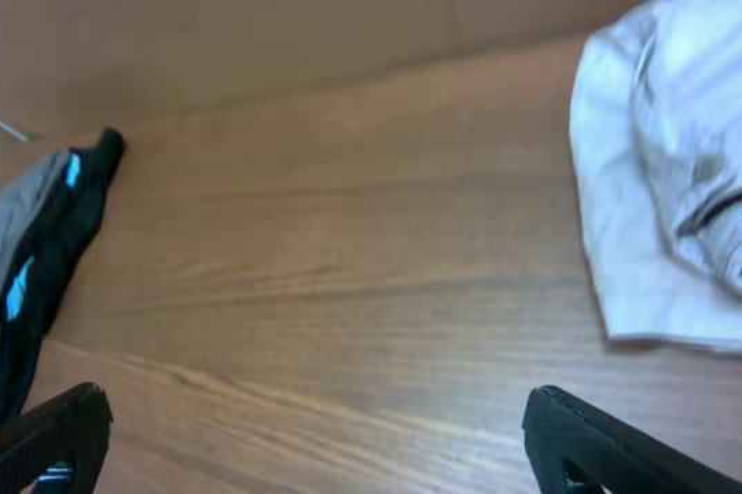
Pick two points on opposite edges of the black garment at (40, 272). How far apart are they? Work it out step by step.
True span ≈ 7.5 cm
Opposite edges: (13, 261), (66, 284)
Span in the image = √((66 - 13)² + (284 - 261)²) = 58 px
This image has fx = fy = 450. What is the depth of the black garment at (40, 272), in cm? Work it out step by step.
Distance from the camera = focal length × true span / span in the image = 450 × 7.5 / 58 = 58.2 cm
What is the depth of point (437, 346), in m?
0.348
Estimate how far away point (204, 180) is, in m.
0.584
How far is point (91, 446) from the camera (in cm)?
8.8
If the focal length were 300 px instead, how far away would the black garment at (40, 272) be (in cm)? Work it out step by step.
Distance from the camera = focal length × true span / span in the image = 300 × 7.5 / 58 = 38.8 cm
